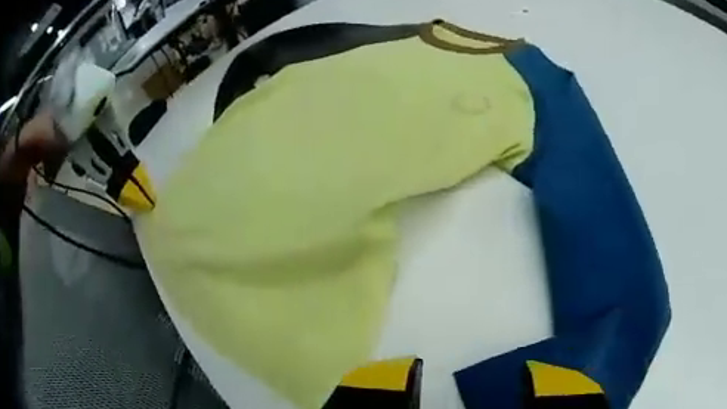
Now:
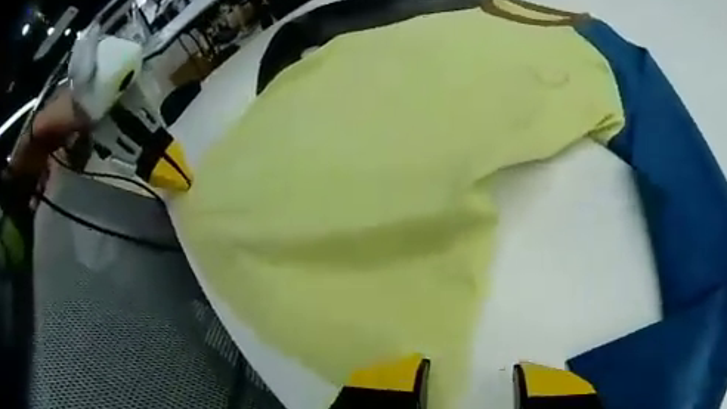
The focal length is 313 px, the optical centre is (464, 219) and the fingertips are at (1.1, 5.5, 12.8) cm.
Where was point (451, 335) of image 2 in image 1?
[355, 349]
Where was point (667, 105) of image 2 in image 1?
[582, 129]
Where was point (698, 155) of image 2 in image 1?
[608, 178]
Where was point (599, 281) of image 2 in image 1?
[490, 300]
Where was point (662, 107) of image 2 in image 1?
[577, 131]
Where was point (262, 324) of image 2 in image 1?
[214, 336]
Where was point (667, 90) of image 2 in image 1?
[586, 113]
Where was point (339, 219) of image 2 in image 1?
[272, 242]
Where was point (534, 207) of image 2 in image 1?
[432, 233]
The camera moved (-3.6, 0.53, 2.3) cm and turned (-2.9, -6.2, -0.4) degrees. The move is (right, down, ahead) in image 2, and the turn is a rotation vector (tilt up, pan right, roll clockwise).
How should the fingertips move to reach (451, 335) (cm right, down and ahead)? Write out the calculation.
In image 1: (355, 349)
Lens distortion: too large to triangulate
Depth by eye ≈ 13.9 cm
Right of the camera ≈ -0.6 cm
Down from the camera ≈ 5.4 cm
From the fingertips = (right, down, depth) - fingertips = (-0.6, 5.4, 13.9) - (1.1, 5.5, 12.8) = (-1.7, -0.1, 1.1) cm
Between the fingers? maybe
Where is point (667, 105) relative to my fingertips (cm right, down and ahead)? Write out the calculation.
In image 1: (582, 129)
Lens distortion: too large to triangulate
Depth by eye ≈ 19.6 cm
Right of the camera ≈ 15.9 cm
Down from the camera ≈ -9.0 cm
From the fingertips = (right, down, depth) - fingertips = (15.9, -9.0, 19.6) - (1.1, 5.5, 12.8) = (14.8, -14.5, 6.8) cm
Between the fingers? no
